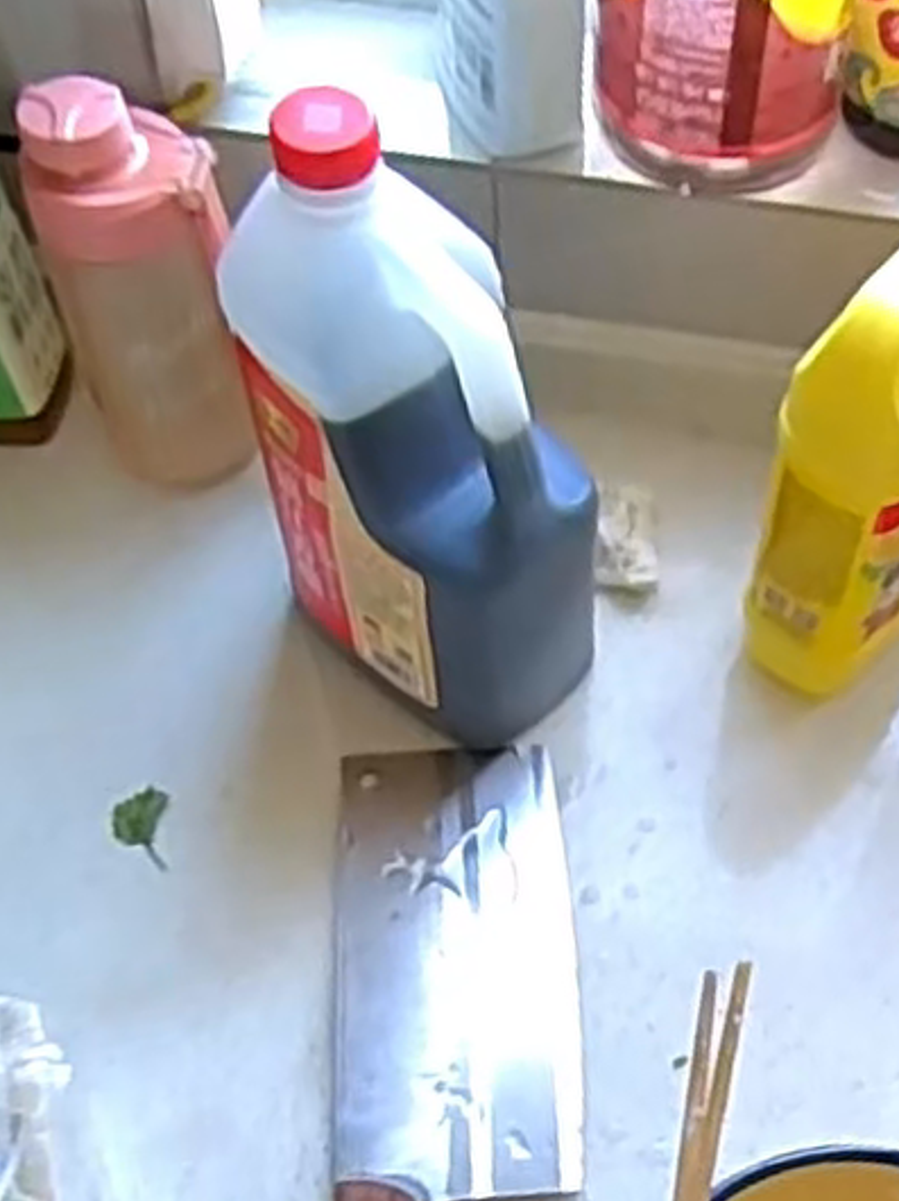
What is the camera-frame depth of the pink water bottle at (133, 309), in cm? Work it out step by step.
Edges: (93, 76), (193, 490)
Physical span across the line of sight: about 18.5 cm
Apparent span = sqrt((193 - 93)^2 + (490 - 76)^2) = 426 px
Focal length: about 1470 px
Distance from the camera = focal length * physical span / apparent span = 1470 * 18.5 / 426 = 63.8 cm
